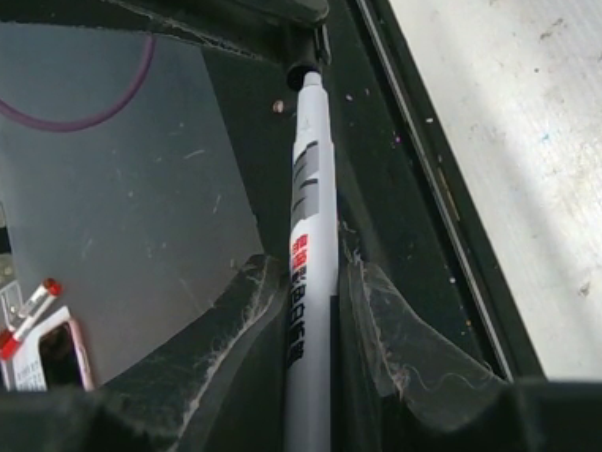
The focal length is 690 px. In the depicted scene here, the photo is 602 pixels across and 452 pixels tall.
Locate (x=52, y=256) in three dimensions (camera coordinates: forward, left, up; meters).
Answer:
(0.691, 0.245, -0.030)

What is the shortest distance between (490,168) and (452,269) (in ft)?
0.200

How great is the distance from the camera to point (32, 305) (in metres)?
0.709

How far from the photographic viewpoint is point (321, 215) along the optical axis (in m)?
0.147

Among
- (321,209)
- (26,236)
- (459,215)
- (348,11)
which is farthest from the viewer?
(26,236)

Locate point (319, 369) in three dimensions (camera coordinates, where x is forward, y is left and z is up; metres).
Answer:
(0.114, -0.003, -0.023)

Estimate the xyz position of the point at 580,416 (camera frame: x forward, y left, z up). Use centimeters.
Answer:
(3.2, -1.3, -0.9)

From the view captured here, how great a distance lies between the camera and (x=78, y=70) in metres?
0.647

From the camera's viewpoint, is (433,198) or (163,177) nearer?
(433,198)

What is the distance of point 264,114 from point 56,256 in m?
0.324

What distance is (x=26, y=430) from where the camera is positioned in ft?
0.104

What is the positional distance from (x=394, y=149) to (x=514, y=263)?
0.323ft

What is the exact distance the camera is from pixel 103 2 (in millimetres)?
180

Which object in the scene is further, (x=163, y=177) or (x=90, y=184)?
(x=90, y=184)

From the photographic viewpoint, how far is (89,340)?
0.651 meters

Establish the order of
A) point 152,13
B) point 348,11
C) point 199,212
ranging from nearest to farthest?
point 152,13 < point 348,11 < point 199,212

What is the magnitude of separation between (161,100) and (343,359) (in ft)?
1.554

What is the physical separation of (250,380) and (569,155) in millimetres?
286

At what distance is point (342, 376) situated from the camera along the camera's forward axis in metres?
0.114

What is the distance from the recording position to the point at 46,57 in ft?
2.259

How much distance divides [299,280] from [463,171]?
258 millimetres

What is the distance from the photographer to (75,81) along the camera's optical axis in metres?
0.651
